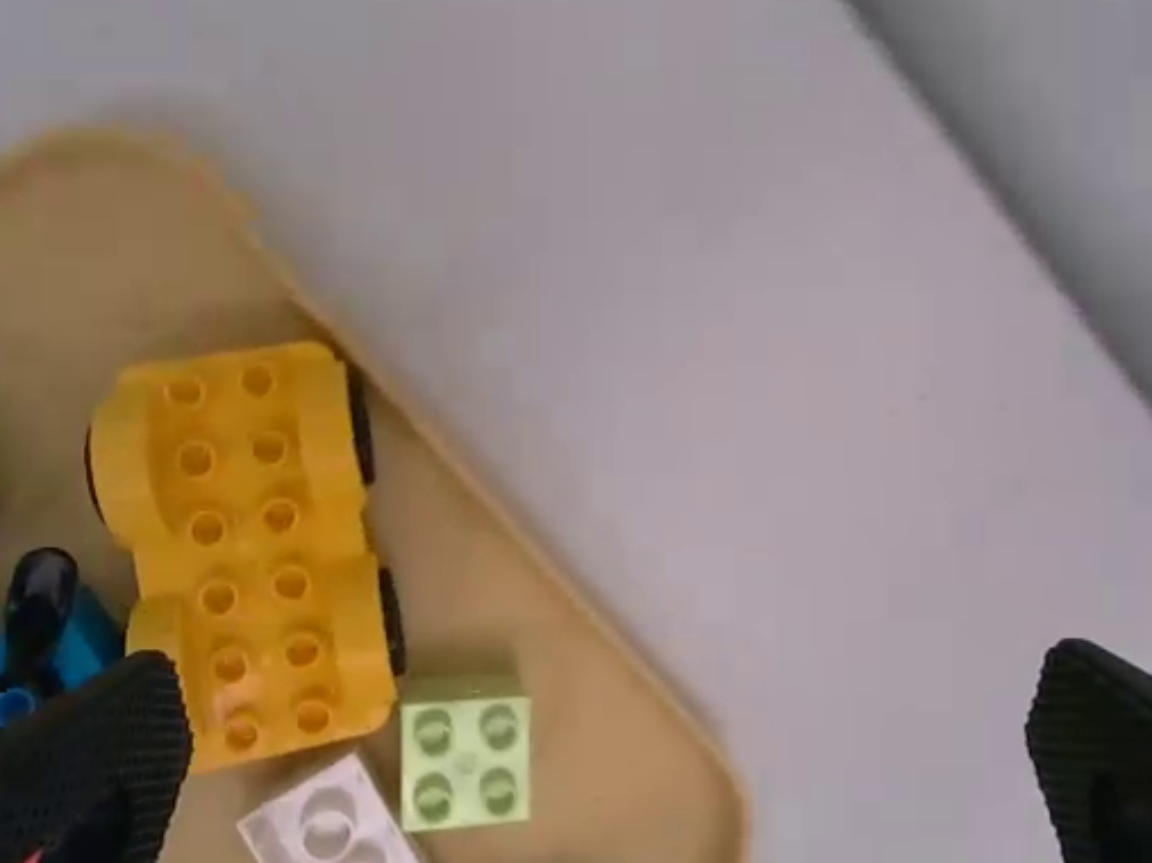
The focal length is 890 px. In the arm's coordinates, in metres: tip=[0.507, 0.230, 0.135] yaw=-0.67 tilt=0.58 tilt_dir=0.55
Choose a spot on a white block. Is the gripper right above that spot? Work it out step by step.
White block: pixel (344, 845)
Spot straight below the gripper: (489, 546)
Gap right in the picture ≈ -0.036 m
Gap up in the picture ≈ -0.073 m
Picture right, in the arm's axes = (cos(yaw), sin(yaw)) = (cos(-0.67), sin(-0.67)) = (0.784, -0.621)
Picture up, in the arm's axes = (-sin(yaw), cos(yaw)) = (0.621, 0.784)
Move = gap right · picture right + gap up · picture up = -0.036 · (0.784, -0.621) + (-0.073) · (0.621, 0.784) = (-0.074, -0.035) m
New position = tip + move = (0.507, 0.230) + (-0.074, -0.035) = (0.433, 0.195) m
Distance to move = √((-0.074)² + (-0.035)²) = 0.082 m
Lined up (within 0.02 m)? 0.082 ≥ 0.02, so no
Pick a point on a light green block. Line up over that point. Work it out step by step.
Light green block: pixel (469, 757)
Spot straight below the gripper: (489, 546)
Gap right in the picture ≈ -0.006 m
Gap up in the picture ≈ -0.052 m
Picture right, in the arm's axes = (cos(yaw), sin(yaw)) = (cos(-0.67), sin(-0.67)) = (0.784, -0.621)
Picture up, in the arm's axes = (-sin(yaw), cos(yaw)) = (0.621, 0.784)
Move = gap right · picture right + gap up · picture up = -0.006 · (0.784, -0.621) + (-0.052) · (0.621, 0.784) = (-0.037, -0.037) m
New position = tip + move = (0.507, 0.230) + (-0.037, -0.037) = (0.470, 0.193) m
Distance to move = √((-0.037)² + (-0.037)²) = 0.052 m
Lined up before the move (within 0.02 m)? 0.052 ≥ 0.02, so no
